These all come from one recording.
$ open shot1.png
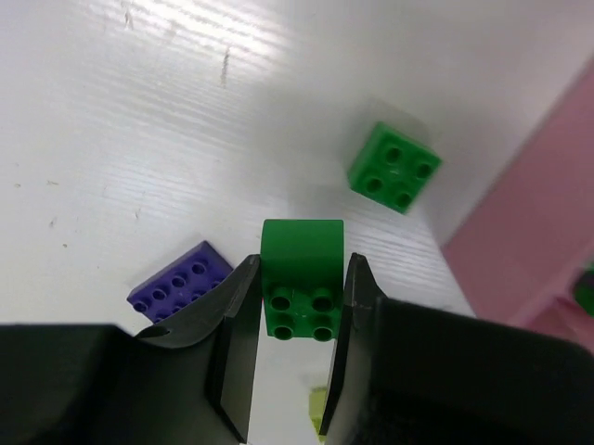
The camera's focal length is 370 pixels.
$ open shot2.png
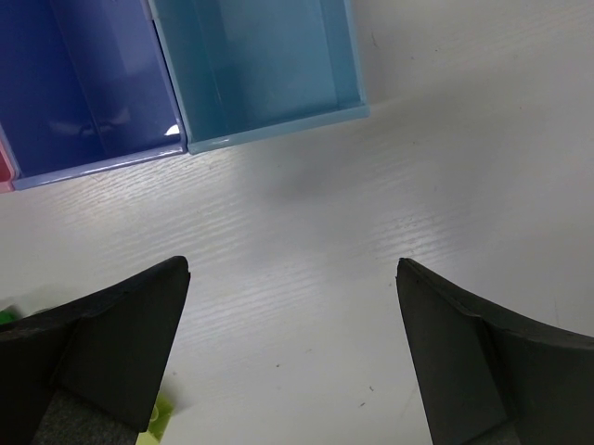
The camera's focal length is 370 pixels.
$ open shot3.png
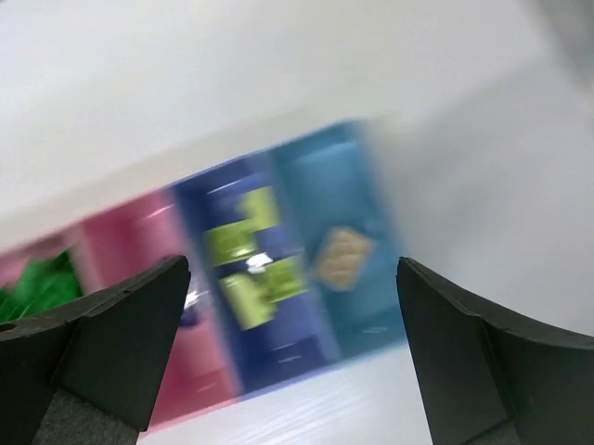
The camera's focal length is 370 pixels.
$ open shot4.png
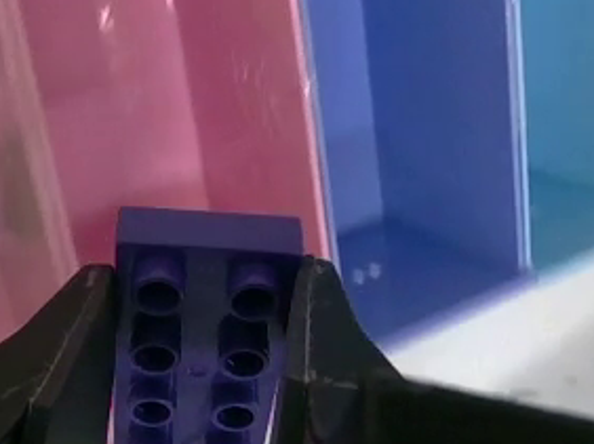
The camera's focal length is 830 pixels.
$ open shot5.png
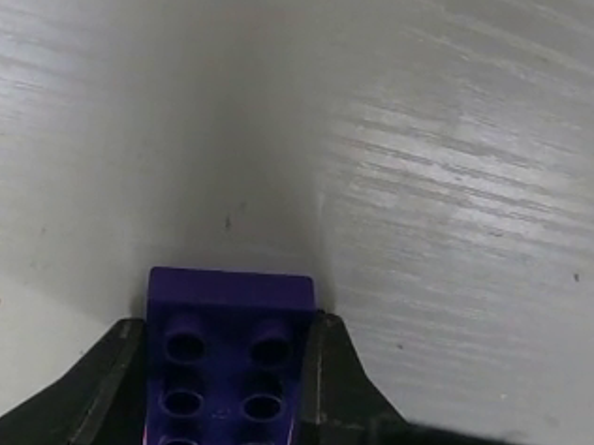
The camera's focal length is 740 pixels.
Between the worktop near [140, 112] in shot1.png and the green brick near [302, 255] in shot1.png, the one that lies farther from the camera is the worktop.
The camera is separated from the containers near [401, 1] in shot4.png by 29cm.
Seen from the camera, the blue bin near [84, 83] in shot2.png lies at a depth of 20cm.
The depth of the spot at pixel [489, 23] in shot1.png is 15cm.
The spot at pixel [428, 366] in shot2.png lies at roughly 11cm from the camera.
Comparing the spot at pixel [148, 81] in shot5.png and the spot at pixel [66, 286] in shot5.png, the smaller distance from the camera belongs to the spot at pixel [148, 81] in shot5.png.
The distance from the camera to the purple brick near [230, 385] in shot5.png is 14cm.
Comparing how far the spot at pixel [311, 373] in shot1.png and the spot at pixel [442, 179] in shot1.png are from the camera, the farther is the spot at pixel [311, 373] in shot1.png.
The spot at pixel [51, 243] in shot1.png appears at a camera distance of 21cm.
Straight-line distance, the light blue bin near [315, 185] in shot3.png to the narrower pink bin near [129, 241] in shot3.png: 17cm.
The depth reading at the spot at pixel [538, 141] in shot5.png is 13cm.
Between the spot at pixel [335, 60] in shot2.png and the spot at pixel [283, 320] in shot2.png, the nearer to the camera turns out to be the spot at pixel [335, 60] in shot2.png.
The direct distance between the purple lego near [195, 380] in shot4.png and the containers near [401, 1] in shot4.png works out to 18cm.
